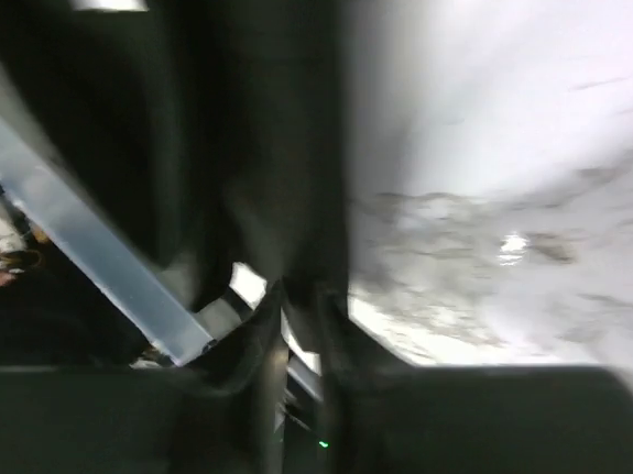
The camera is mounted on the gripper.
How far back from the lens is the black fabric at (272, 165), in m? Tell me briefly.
From the viewpoint of this photo, the black fabric at (272, 165) is 0.15 m away.

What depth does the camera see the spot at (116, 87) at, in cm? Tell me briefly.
In camera coordinates, the spot at (116, 87) has a depth of 19 cm.

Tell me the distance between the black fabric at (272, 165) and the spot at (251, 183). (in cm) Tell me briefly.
Straight-line distance, the black fabric at (272, 165) to the spot at (251, 183): 2 cm.

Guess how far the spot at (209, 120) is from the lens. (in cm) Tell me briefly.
Along the camera's viewing axis, the spot at (209, 120) is 16 cm out.

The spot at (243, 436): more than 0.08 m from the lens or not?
No.

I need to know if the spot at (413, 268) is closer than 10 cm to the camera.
No.

